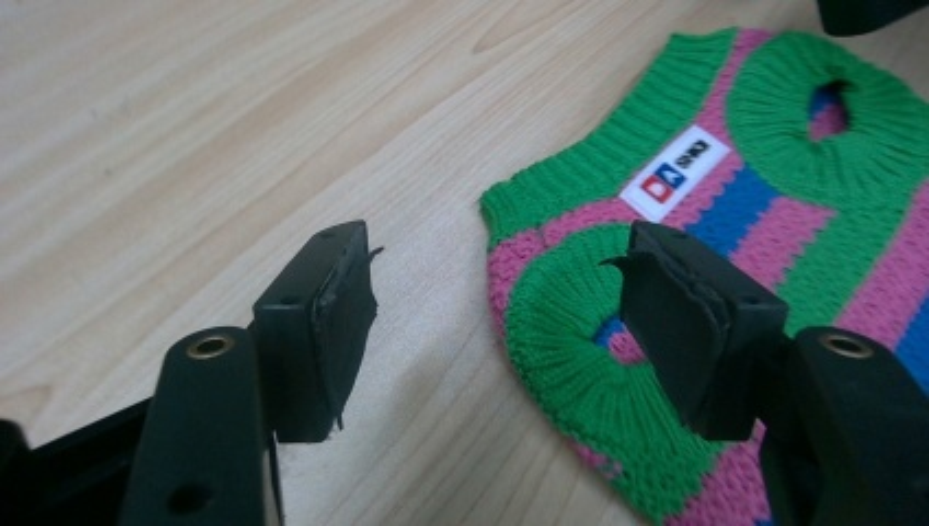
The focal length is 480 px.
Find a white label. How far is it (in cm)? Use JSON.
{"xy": [691, 156], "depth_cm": 14.8}
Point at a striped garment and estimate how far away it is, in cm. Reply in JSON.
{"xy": [807, 204], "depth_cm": 14.1}
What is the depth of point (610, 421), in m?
0.112
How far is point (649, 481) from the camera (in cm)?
10.8
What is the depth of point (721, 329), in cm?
6.9
